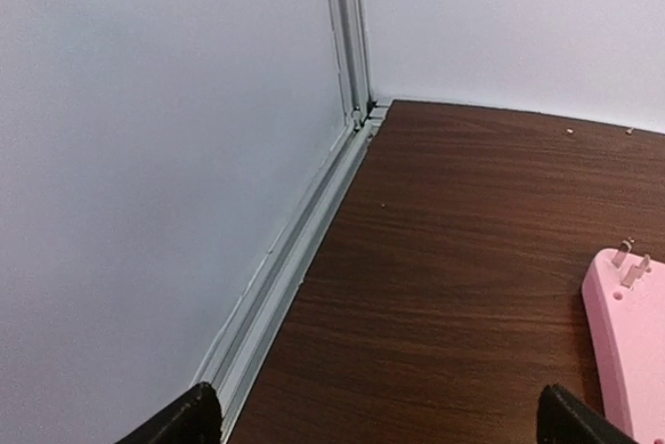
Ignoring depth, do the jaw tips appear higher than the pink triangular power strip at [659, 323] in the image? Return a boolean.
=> false
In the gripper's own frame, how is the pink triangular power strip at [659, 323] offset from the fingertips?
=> right: 15.4 cm / down: 3.7 cm / forward: 6.3 cm
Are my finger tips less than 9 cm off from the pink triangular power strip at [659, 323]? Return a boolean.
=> false
